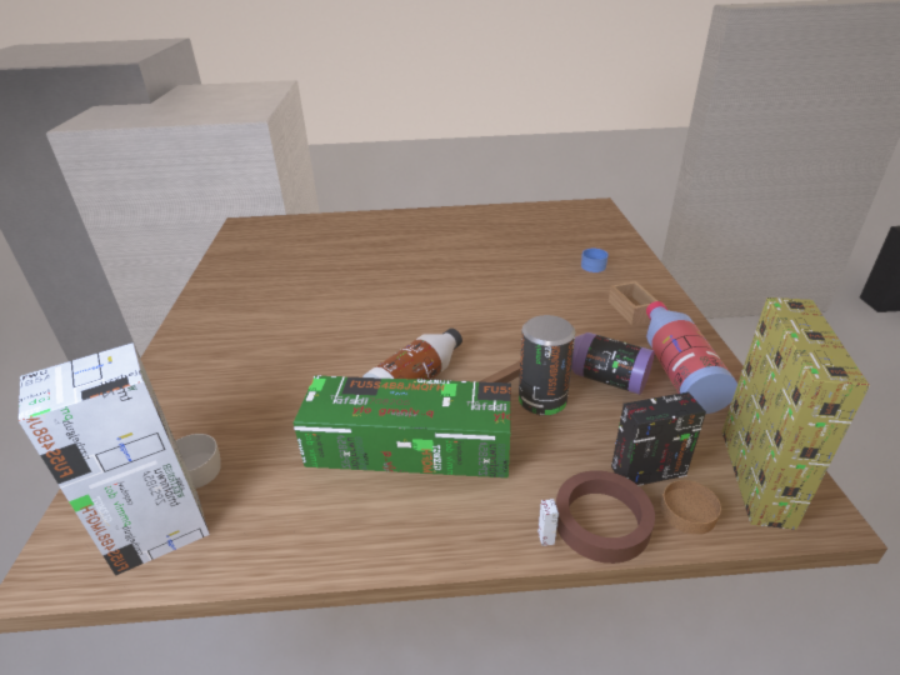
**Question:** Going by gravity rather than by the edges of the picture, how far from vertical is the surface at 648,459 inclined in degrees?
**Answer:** 0 deg

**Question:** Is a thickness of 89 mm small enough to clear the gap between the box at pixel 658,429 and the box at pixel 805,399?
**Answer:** No

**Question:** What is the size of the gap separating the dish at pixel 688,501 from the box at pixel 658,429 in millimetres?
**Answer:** 16 mm

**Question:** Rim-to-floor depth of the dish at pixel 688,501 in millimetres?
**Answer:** 14 mm

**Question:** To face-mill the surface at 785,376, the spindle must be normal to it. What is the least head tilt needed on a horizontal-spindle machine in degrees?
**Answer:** 0 deg

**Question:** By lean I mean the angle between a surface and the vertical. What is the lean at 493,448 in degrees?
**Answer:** 0 deg

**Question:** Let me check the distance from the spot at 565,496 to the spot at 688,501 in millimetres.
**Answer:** 140 mm

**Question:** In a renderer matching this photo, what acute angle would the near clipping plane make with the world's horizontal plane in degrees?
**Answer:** 55 deg

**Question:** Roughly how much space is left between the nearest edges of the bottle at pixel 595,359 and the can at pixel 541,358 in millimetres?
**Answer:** 28 mm

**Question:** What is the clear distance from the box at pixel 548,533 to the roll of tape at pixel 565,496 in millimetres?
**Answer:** 8 mm

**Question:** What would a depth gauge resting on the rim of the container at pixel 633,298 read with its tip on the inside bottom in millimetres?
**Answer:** 27 mm

